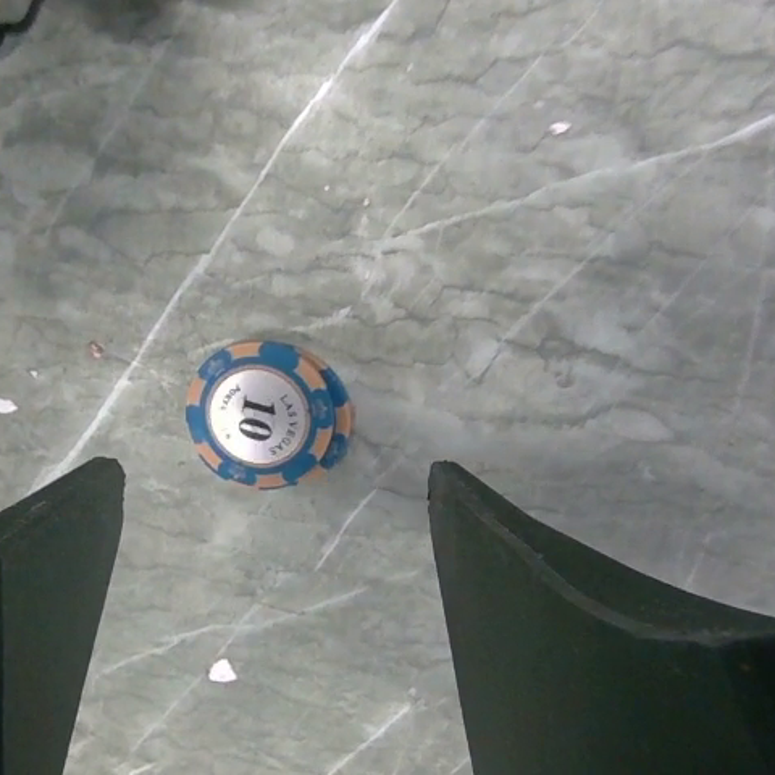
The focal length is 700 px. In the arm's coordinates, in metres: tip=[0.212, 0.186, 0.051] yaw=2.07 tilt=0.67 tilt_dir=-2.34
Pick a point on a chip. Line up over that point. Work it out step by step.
Chip: at (259, 399)
Spot straight below the gripper: (308, 424)
Offset right in the picture ≈ -0.014 m
Offset up in the picture ≈ 0.006 m
Picture right, in the arm's axes = (cos(yaw), sin(yaw)) = (cos(2.07), sin(2.07)) = (-0.479, 0.878)
Picture up, in the arm's axes = (-sin(yaw), cos(yaw)) = (-0.878, -0.479)
Move = offset right · picture right + offset up · picture up = -0.014 · (-0.479, 0.878) + 0.006 · (-0.878, -0.479) = (0.001, -0.015) m
Goal = tip + move = (0.212, 0.186) + (0.001, -0.015) = (0.213, 0.171) m
Length of the move = √(0.001² + (-0.015)²) = 0.015 m
Lined up to begin with (within 0.02 m)? 0.015 < 0.02, so yes
